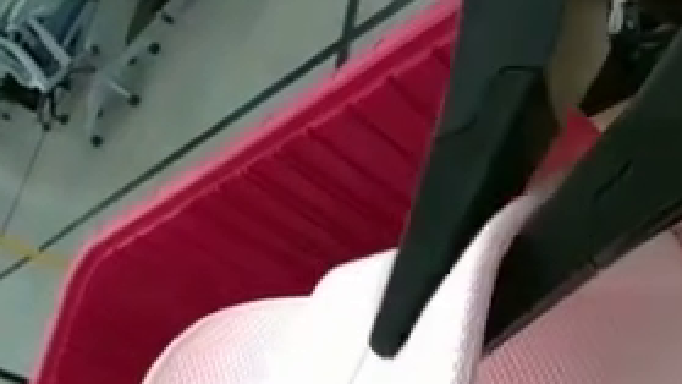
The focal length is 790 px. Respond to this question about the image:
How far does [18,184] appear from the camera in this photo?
5.43 meters

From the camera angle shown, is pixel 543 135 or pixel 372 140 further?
pixel 372 140

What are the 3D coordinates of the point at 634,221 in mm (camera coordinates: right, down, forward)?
(44, 4, 117)

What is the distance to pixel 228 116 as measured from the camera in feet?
11.37

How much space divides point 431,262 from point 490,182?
1.6 cm

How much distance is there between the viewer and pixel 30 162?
17.967 feet

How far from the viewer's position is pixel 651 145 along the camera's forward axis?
11.7cm

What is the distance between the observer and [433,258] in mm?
128

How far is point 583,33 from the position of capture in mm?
132

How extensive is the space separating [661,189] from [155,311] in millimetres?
573

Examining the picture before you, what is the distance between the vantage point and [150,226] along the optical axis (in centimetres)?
57.0

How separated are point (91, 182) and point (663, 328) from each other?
14.657 feet

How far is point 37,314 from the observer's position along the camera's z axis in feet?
13.15

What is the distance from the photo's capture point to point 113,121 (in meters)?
4.65

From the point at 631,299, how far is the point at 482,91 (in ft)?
0.17

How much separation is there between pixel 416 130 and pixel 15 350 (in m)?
4.02

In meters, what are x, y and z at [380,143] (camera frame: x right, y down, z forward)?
(0.023, -0.027, 0.466)

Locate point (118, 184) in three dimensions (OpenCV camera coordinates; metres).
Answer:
(-1.112, -0.025, 4.072)

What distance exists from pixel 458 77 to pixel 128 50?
5011 mm
